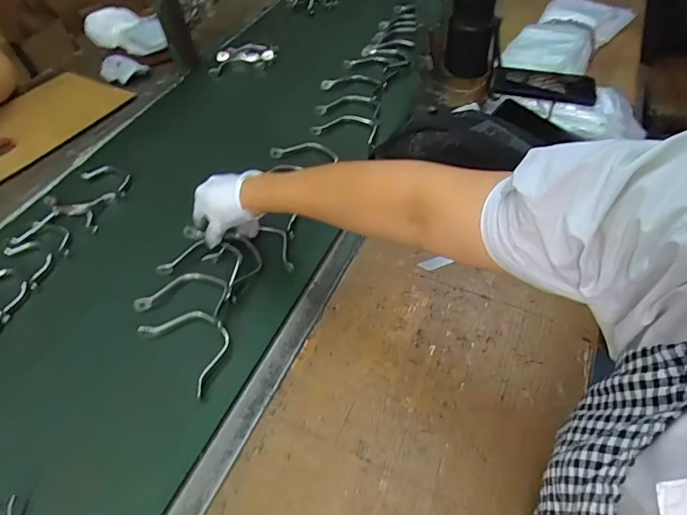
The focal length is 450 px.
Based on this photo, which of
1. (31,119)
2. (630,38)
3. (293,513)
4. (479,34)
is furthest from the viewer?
(630,38)

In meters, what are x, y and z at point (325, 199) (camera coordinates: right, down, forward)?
(-0.018, -0.060, 0.460)

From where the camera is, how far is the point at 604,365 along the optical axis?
0.520 metres

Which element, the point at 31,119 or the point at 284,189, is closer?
the point at 284,189

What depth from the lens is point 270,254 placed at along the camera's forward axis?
0.622 metres

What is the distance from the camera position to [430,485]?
0.440 meters

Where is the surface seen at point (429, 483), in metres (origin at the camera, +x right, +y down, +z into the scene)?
(0.085, 0.224, 0.442)

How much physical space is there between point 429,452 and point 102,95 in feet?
3.006

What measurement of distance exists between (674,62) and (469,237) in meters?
1.181

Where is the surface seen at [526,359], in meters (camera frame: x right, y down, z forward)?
(0.212, 0.119, 0.516)

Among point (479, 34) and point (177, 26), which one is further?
point (177, 26)

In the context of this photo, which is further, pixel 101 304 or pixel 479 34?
pixel 479 34

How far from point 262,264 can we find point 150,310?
0.506ft

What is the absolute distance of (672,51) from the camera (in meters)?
1.143

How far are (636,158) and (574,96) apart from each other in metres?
0.563

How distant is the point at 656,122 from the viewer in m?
1.147

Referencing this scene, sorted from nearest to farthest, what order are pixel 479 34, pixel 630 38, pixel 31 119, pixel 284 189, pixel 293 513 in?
1. pixel 293 513
2. pixel 284 189
3. pixel 479 34
4. pixel 31 119
5. pixel 630 38

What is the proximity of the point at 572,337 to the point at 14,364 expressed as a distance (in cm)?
67.3

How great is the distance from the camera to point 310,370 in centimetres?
52.0

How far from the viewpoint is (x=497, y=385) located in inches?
19.67

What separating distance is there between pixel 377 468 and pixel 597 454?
0.252 m

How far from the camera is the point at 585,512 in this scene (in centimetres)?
23.3

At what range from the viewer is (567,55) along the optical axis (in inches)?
31.47
